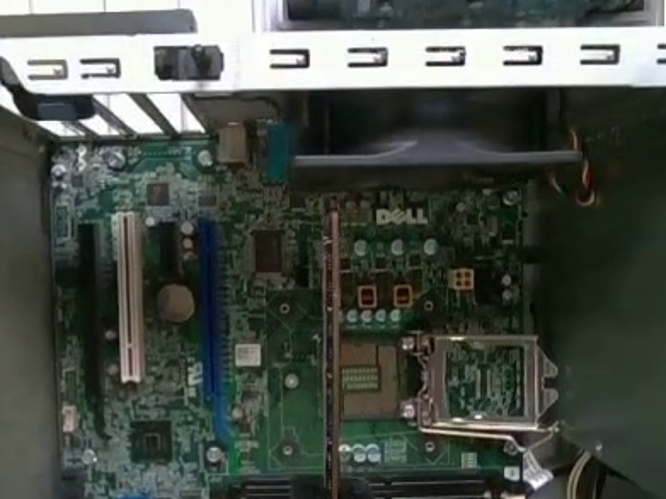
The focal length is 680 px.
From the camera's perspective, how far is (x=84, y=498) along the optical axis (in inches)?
13.39

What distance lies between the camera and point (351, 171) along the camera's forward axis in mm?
218

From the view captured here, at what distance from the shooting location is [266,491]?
0.342m

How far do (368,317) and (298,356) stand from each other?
4.2 centimetres

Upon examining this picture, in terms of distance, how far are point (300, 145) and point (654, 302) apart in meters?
0.141

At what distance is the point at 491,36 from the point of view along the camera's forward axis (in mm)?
197

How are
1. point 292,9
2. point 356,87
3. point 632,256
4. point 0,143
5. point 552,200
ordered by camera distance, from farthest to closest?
point 552,200, point 292,9, point 0,143, point 632,256, point 356,87

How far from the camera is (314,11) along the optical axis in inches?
12.48

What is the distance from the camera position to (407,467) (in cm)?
35.4

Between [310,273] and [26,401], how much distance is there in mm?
153

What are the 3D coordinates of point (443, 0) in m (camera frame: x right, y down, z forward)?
(0.049, -0.111, 0.313)

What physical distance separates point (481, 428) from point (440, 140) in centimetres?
17.8

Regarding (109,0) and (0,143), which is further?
(109,0)

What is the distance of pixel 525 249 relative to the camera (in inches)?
14.23

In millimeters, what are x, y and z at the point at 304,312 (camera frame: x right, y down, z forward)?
(-16, 33, 350)

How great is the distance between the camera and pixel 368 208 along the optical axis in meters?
0.353

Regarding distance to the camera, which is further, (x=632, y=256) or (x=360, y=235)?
(x=360, y=235)
